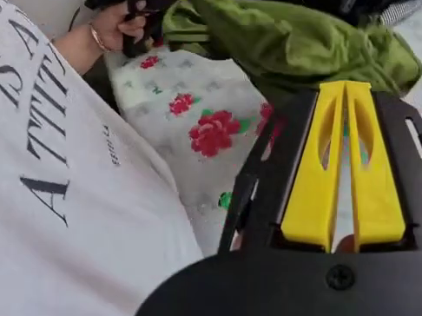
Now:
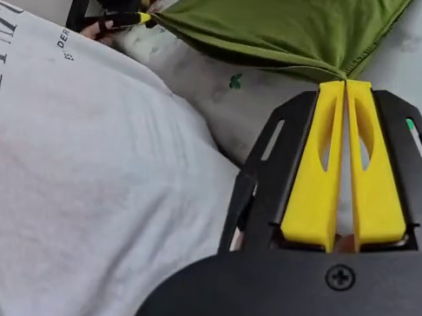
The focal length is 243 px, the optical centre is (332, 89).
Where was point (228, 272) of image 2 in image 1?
on the gripper
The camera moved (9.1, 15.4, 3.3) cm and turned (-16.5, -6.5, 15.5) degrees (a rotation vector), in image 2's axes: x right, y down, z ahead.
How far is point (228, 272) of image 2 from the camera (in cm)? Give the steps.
Match in image 1: it moves with the camera, so can't triangulate
Depth ≈ 4.4 cm
